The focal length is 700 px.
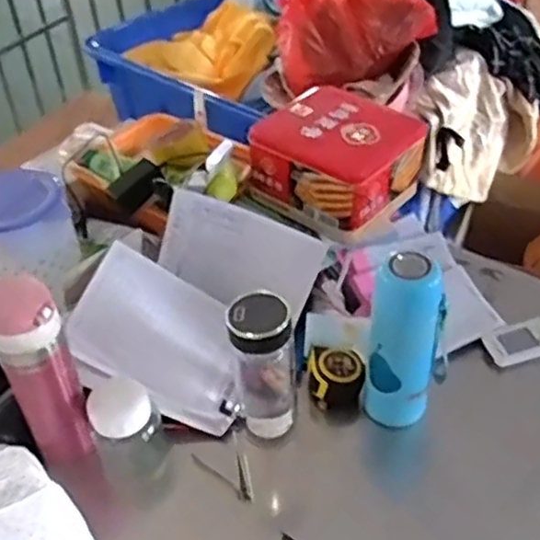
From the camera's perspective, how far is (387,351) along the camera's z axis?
729 mm

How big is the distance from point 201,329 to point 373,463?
0.844ft

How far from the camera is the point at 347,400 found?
80.5 centimetres

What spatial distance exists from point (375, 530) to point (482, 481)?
138 mm

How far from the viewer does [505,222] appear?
5.233 ft

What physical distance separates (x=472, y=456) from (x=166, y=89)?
1076 mm

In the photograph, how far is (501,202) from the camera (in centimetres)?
159.0

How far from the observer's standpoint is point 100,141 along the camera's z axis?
40.70 inches

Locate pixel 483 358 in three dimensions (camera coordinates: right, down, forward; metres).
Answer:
(0.261, 0.108, 0.851)

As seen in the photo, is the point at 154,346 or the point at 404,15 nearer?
the point at 154,346

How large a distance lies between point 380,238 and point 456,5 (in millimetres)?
803

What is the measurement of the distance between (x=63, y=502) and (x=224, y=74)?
115.6cm

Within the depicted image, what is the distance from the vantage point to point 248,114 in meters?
1.382

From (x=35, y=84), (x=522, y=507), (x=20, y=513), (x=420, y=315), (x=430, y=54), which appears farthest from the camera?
(x=35, y=84)

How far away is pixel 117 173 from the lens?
1.028 m

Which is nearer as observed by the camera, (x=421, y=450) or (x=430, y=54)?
(x=421, y=450)

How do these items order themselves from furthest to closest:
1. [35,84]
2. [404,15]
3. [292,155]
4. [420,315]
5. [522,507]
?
1. [35,84]
2. [404,15]
3. [292,155]
4. [522,507]
5. [420,315]

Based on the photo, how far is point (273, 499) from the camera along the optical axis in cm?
82.8

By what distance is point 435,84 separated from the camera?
1.372 meters

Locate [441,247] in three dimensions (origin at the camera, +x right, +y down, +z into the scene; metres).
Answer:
(0.236, -0.030, 0.967)

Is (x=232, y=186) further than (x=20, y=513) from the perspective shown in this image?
Yes

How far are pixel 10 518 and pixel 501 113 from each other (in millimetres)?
1306

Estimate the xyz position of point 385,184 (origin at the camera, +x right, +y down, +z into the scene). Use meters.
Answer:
(0.152, -0.112, 0.921)
